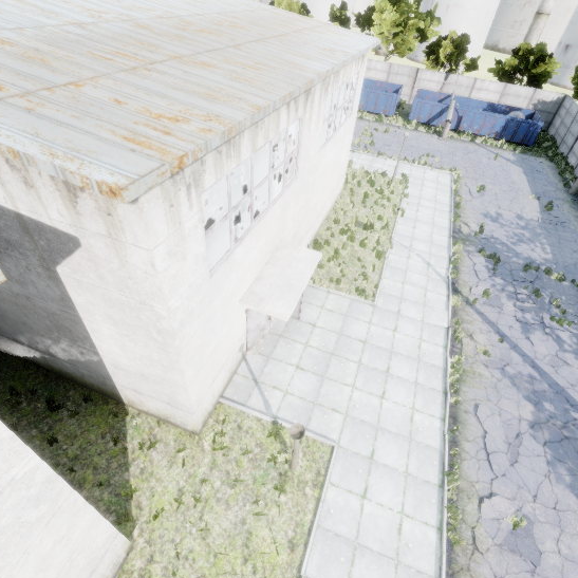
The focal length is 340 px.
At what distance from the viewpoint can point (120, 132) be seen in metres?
4.75

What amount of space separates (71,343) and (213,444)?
181 inches

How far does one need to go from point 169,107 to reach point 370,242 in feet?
42.9

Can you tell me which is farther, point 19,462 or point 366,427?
point 366,427

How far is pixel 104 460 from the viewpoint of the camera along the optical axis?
949cm

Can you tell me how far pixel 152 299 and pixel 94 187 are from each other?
263 centimetres

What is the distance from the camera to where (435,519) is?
8.83 metres

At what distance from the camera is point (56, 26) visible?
758 centimetres

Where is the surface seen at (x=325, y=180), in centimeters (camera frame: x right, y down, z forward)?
(178, -515, 1557)

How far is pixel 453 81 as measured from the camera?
34478 millimetres

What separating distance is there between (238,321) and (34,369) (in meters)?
6.74

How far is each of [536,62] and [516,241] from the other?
29637mm

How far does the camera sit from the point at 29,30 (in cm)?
709

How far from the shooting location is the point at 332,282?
1493 centimetres

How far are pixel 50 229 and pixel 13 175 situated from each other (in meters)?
0.96

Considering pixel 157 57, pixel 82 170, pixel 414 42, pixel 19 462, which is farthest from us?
pixel 414 42

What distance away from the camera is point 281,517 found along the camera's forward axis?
28.7ft

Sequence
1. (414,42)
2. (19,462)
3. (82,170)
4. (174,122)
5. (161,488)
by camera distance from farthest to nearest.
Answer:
(414,42), (161,488), (174,122), (19,462), (82,170)

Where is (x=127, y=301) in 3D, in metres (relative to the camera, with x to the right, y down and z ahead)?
(-3.03, 0.22, 6.60)

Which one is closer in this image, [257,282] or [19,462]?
[19,462]

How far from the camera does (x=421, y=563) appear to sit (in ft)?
26.9

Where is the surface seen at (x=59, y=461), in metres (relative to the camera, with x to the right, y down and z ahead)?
(-5.92, 4.44, 9.42)

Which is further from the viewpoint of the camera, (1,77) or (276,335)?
(276,335)
